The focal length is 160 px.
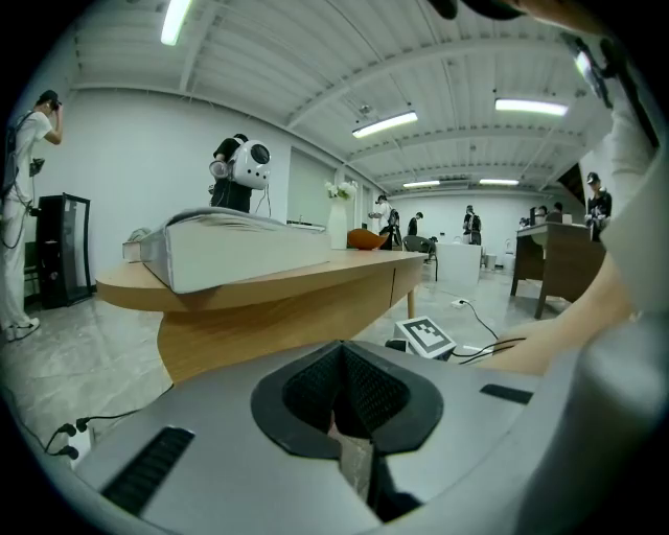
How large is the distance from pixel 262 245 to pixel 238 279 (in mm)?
30

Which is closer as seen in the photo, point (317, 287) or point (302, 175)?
point (317, 287)

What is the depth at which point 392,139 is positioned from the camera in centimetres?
257.1

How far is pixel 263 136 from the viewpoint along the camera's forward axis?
217.0cm

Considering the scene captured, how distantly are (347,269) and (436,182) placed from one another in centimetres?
547.8

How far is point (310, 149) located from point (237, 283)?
3.968 metres

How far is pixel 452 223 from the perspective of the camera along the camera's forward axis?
4660 mm

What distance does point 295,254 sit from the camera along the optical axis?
0.480ft

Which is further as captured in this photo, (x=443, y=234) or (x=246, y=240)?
(x=443, y=234)

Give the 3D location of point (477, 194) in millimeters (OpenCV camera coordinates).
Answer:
(4660, -2387, 3987)

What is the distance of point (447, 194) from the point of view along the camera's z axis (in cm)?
457.9

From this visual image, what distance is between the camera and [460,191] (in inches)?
163.11

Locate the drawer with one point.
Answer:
(297,320)

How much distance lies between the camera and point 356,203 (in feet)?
15.509

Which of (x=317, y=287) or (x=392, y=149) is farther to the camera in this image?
(x=392, y=149)

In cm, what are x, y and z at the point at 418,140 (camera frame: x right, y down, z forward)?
(169.4, -263.8, 257.4)

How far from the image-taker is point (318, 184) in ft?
11.355

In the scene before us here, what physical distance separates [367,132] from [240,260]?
3.275 m
